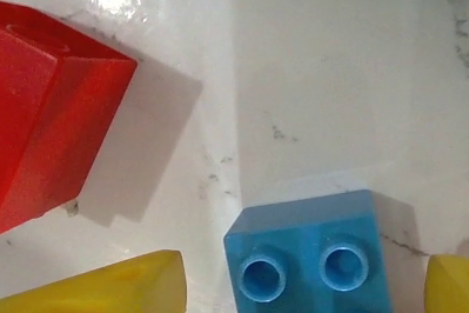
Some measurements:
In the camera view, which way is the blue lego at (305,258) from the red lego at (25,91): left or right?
right
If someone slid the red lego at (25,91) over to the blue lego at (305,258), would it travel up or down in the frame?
down
